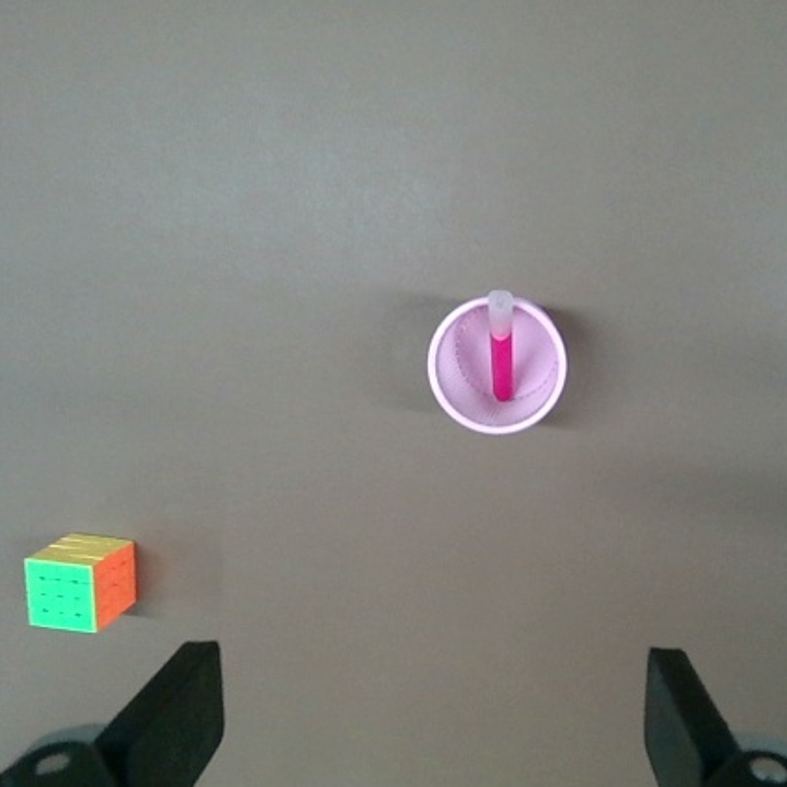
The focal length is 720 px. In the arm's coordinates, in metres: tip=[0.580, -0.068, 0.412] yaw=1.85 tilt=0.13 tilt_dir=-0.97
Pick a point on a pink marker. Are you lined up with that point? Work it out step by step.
Pink marker: pixel (501, 306)
Going straight down, the gripper lands at: (533, 428)
Gap right in the image ≈ -0.013 m
Gap up in the image ≈ 0.093 m
Image right, in the arm's axes = (cos(yaw), sin(yaw)) = (cos(1.85), sin(1.85)) = (-0.276, 0.961)
Image up, in the arm's axes = (-sin(yaw), cos(yaw)) = (-0.961, -0.276)
Move = gap right · image right + gap up · image up = -0.013 · (-0.276, 0.961) + 0.093 · (-0.961, -0.276) = (-0.086, -0.038) m
Target = tip + move = (0.580, -0.068) + (-0.086, -0.038) = (0.494, -0.106) m
Length of the move = √((-0.086)² + (-0.038)²) = 0.094 m
Lined up (within 0.02 m)? 0.094 ≥ 0.02, so no
